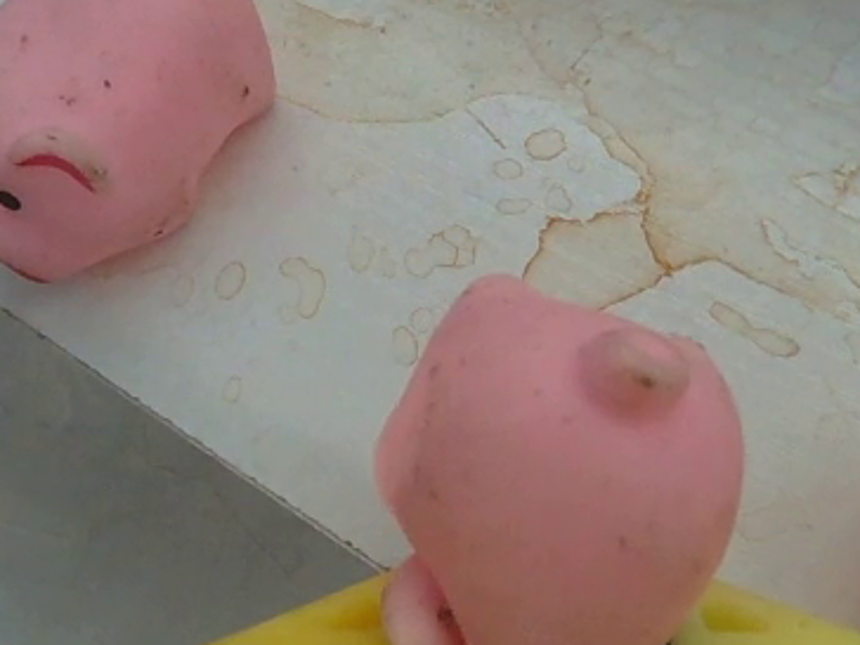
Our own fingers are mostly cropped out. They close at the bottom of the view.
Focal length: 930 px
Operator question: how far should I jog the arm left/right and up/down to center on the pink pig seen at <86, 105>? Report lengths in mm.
52 millimetres to the left, 43 millimetres up.
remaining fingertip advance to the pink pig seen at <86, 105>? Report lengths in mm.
~34 millimetres.
